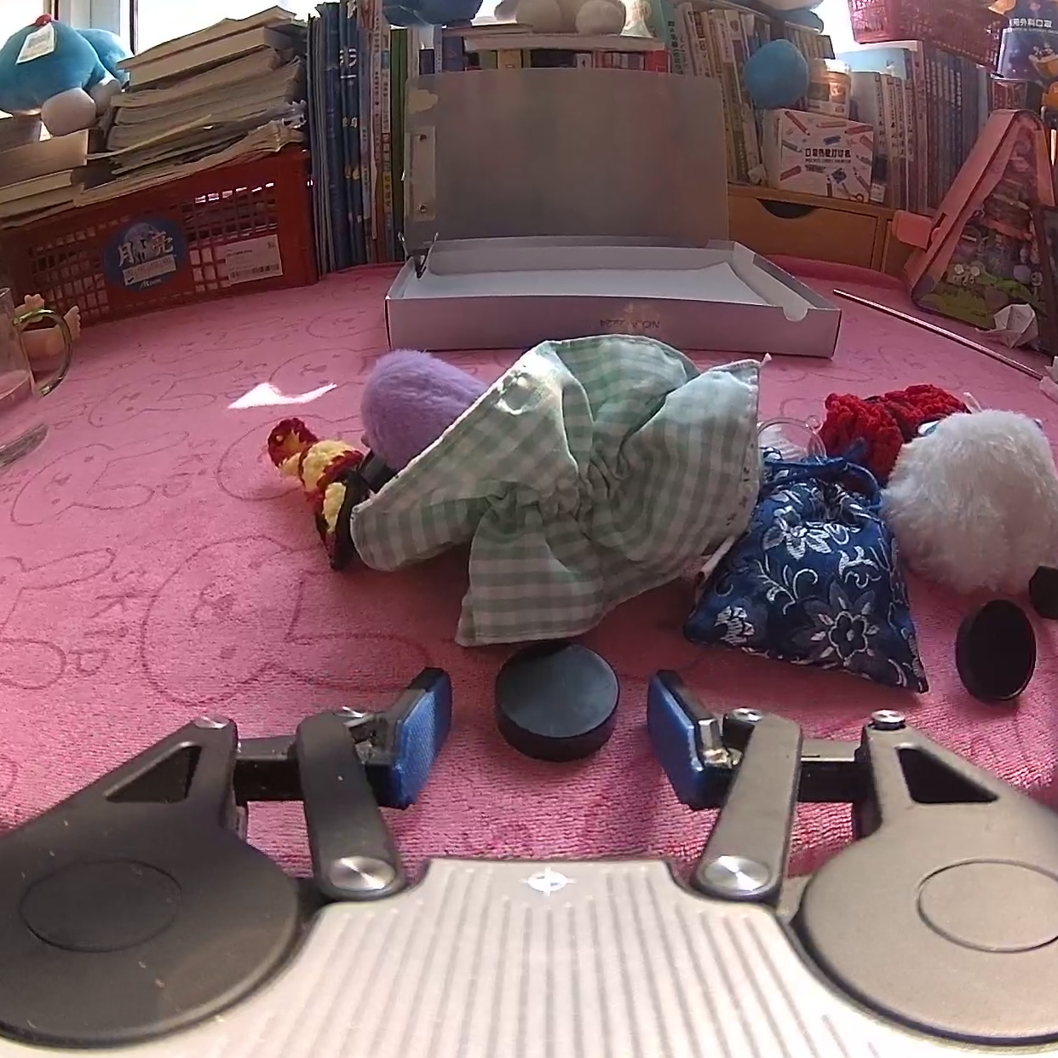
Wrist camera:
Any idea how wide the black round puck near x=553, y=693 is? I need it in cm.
I'd say 3.2 cm.

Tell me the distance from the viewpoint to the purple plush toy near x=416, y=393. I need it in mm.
Close to 188 mm.

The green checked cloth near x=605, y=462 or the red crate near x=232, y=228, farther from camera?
The red crate.

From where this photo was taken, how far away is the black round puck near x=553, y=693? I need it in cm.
It's about 16.3 cm away.

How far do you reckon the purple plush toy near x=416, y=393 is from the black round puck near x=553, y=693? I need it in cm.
Around 9.7 cm, point to point.

